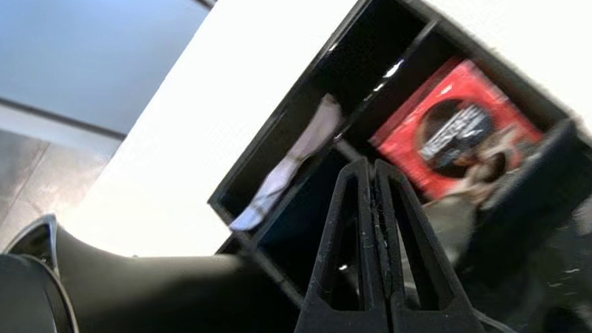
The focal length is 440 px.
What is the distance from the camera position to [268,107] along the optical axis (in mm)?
385

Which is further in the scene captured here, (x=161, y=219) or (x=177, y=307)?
(x=161, y=219)

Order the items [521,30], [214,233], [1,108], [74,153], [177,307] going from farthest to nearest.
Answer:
[74,153], [1,108], [214,233], [521,30], [177,307]

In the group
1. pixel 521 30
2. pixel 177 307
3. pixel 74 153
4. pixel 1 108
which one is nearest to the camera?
pixel 177 307

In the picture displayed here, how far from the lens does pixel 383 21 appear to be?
0.25 metres

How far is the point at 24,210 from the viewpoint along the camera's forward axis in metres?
2.16

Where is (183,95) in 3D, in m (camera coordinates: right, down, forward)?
(-0.111, -0.070, 0.458)

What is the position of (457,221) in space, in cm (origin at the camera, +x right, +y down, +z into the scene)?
(7.2, 2.5, 19.1)

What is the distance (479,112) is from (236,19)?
275mm

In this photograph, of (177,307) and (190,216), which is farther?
(190,216)

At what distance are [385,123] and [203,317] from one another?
5.73 inches

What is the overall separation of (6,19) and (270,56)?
1.22 metres

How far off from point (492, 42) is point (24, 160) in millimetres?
2398

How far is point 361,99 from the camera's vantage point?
0.27 meters

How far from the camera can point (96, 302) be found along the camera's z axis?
0.18 metres

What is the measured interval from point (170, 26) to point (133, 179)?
123.5cm

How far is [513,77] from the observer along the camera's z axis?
0.21 meters

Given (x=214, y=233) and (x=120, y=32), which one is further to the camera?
(x=120, y=32)

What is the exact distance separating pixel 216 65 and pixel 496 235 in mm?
304

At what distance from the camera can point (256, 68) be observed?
40.5 centimetres

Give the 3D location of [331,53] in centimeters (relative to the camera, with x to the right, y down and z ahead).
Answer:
(2.0, -6.2, 24.8)

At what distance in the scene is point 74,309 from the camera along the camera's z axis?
0.559 ft

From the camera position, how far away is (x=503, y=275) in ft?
0.81
